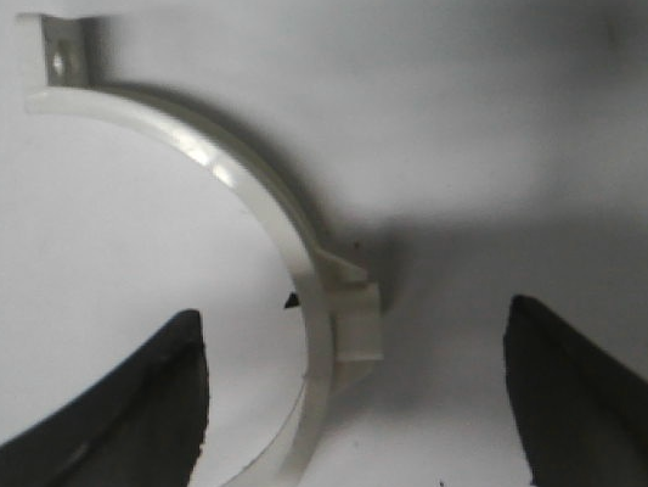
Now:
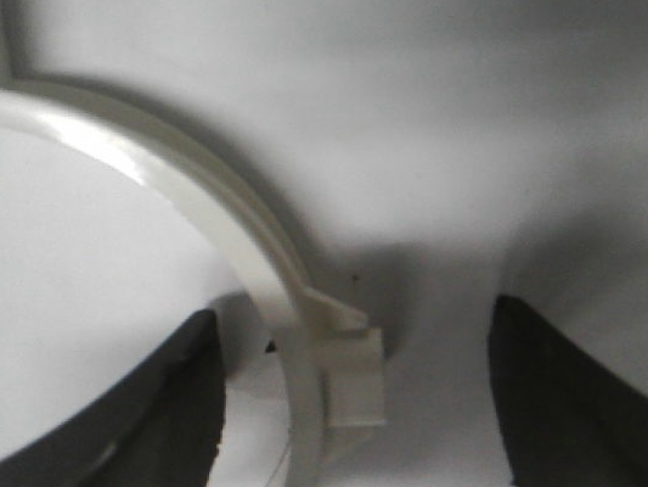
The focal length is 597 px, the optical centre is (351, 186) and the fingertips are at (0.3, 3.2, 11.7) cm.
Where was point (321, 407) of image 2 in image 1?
[332, 345]
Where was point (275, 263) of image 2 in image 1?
[299, 232]
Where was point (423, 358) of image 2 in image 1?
[414, 310]
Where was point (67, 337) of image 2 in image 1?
[122, 297]
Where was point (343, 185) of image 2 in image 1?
[349, 172]
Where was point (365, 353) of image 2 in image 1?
[365, 300]
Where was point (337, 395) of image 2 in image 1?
[343, 333]
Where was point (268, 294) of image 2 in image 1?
[292, 250]
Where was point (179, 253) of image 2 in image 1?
[220, 225]
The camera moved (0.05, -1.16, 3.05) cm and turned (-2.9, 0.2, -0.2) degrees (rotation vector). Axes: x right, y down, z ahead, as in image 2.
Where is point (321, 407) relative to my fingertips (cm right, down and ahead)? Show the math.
Same point in image 1: (332, 345)
Lens distortion: small
With the camera's turn undone = (332, 345) rotated by (2.9, -0.2, 0.2) degrees = (330, 313)
Disparity in y = 313 - 407 = -94 px
Pixels from centre = 313 - 186 = 127 px
Depth = (focal length × move down - pixels from centre × move ahead) / disparity = (597 × (-1.16) - 127 × 3.05) / (-94) = (-692.52 - 387.35) / (-94) = -1079.87 / (-94) = 11.5 cm
Right of the camera = (x - centre x) × depth / focal length = (321 - 351) × 11.5 / 597 = -0.6 cm
Down from the camera = (y - centre y) × depth / focal length = (407 - 186) × 11.5 / 597 = 4.3 cm
Offset = (right, down, depth) - fingertips = (-0.6, 4.3, 11.5) - (0.3, 3.2, 11.7) = (-0.9, 1.1, -0.2) cm
Between the fingers? yes
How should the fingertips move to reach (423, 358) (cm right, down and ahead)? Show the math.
Same point in image 1: (414, 310)
Lens distortion: small
With the camera's turn undone = (414, 310) rotated by (2.9, -0.2, 0.2) degrees = (411, 279)
Disparity in y = 279 - 358 = -79 px
Pixels from centre = 279 - 186 = 93 px
Depth = (focal length × move down - pixels from centre × move ahead) / disparity = (597 × (-1.16) - 93 × 3.05) / (-79) = (-692.52 - 283.65) / (-79) = -976.17 / (-79) = 12.4 cm
Right of the camera = (x - centre x) × depth / focal length = (423 - 351) × 12.4 / 597 = 1.5 cm
Down from the camera = (y - centre y) × depth / focal length = (358 - 186) × 12.4 / 597 = 3.6 cm
Offset = (right, down, depth) - fingertips = (1.5, 3.6, 12.4) - (0.3, 3.2, 11.7) = (1.2, 0.4, 0.7) cm
Between the fingers? maybe
